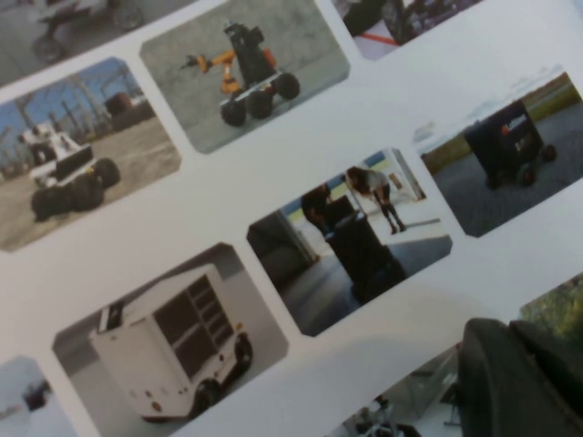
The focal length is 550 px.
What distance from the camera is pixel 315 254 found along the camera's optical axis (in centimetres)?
15.8

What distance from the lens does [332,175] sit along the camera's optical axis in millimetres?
162

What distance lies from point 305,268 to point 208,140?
4.6 cm

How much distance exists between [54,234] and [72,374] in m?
0.04

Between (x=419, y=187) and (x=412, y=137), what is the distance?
0.049 feet

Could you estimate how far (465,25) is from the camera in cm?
16.9

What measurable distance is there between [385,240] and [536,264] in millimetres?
46

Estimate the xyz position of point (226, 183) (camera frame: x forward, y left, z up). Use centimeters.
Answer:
(15.7, 1.8, 1.2)

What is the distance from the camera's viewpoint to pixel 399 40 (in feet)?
0.55

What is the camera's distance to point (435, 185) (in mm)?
164

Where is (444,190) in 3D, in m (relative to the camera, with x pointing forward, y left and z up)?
(0.164, -0.046, 0.010)

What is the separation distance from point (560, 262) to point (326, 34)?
97mm

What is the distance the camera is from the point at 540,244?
165mm

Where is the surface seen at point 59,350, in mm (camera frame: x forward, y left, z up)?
(143, 59, -32)

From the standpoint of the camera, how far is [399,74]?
0.17 m

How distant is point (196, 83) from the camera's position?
0.16m

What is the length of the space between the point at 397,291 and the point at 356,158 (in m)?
0.04

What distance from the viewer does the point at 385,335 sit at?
0.16m
